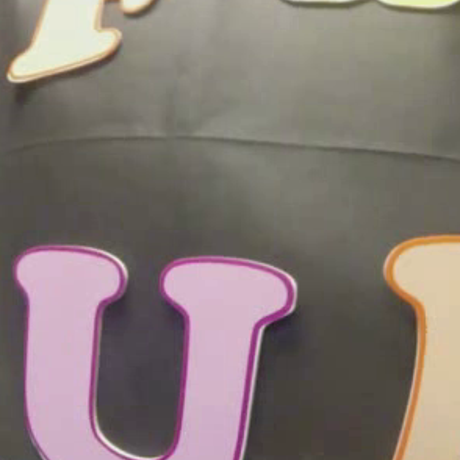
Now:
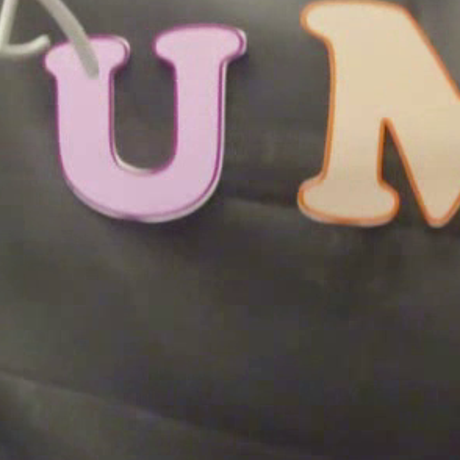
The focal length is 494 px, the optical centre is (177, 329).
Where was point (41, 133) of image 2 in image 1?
[5, 368]
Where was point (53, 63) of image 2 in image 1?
[27, 274]
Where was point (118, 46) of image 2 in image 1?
[112, 266]
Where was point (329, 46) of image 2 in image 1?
[419, 314]
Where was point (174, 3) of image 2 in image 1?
[195, 207]
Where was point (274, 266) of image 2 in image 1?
out of view
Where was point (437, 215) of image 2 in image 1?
out of view
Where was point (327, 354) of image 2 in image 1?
out of view
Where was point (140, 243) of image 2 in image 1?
out of view
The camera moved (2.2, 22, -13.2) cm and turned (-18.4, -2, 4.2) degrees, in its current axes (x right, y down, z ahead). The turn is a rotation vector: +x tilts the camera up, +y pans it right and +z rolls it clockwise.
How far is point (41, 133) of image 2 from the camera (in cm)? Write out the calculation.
In image 1: (5, 368)
Lens distortion: too large to triangulate
Estimated depth ≈ 65.0 cm
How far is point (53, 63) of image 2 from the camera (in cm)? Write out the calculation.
In image 1: (27, 274)
Lens distortion: too large to triangulate
Estimated depth ≈ 60.1 cm
